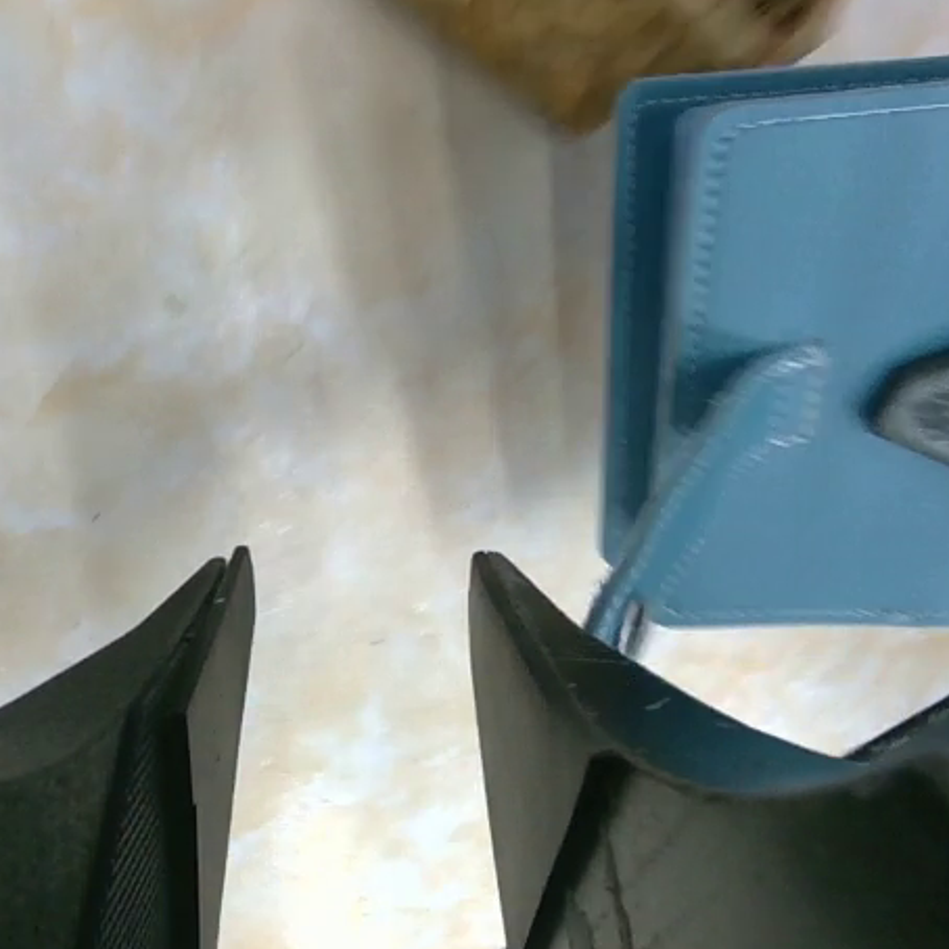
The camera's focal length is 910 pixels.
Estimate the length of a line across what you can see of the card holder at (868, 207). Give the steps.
True size ≈ 10.4 cm
Edge pixels: (861, 621), (892, 62)
Size in the image = √((892 − 861)² + (621 − 62)²) = 560 px
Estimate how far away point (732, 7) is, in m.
0.149
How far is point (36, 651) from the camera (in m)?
0.175
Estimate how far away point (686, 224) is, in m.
0.145
